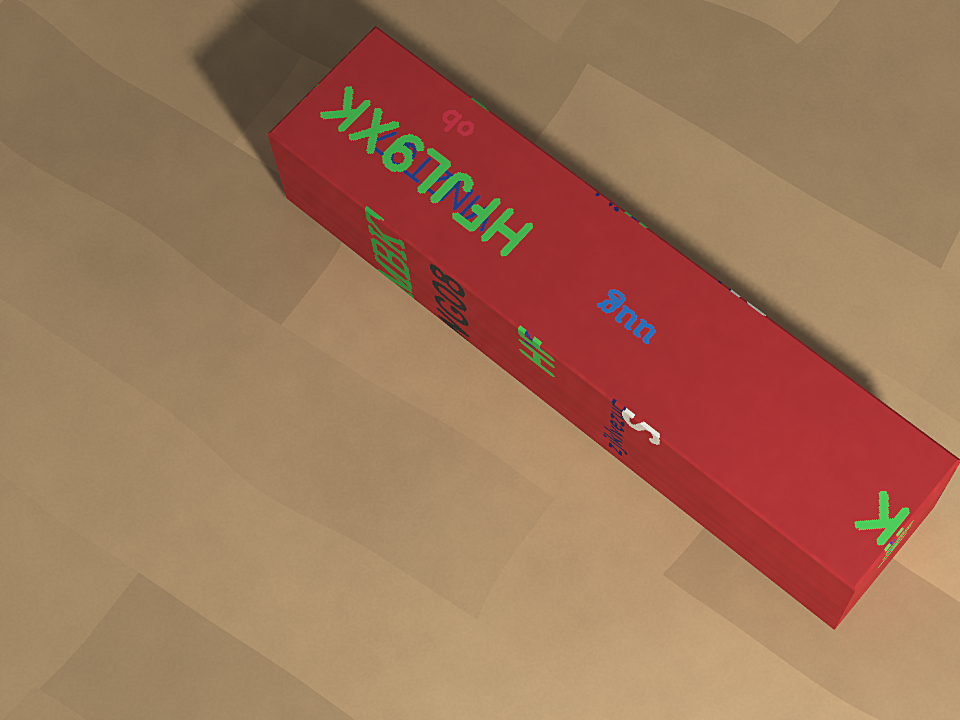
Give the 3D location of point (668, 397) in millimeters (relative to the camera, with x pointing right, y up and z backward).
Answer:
(45, -9, -460)

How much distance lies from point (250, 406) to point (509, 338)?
7.4 centimetres

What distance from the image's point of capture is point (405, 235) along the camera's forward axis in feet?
1.572

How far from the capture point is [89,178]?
532mm

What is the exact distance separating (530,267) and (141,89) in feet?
0.450

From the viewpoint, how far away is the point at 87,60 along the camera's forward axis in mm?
546

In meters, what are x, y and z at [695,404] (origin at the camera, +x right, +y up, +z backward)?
(0.051, -0.011, -0.459)

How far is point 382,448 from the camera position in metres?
0.499

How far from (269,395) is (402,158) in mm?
72

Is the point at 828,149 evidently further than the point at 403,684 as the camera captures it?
Yes

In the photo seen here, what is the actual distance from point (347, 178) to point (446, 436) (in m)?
0.071

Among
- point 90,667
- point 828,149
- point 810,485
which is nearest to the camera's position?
point 810,485

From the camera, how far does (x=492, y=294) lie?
0.472 meters

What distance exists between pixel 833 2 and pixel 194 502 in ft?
0.739

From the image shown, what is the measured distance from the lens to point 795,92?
533mm

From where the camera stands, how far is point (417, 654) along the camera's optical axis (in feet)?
1.569

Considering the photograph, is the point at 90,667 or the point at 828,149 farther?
the point at 828,149

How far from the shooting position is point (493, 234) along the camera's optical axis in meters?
0.478

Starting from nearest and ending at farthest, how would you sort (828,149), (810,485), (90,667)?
(810,485), (90,667), (828,149)

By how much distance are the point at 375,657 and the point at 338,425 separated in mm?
62

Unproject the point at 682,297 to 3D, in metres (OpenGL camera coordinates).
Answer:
(0.049, 0.015, -0.470)

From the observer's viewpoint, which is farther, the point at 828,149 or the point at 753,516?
the point at 828,149

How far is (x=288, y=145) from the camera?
490 mm
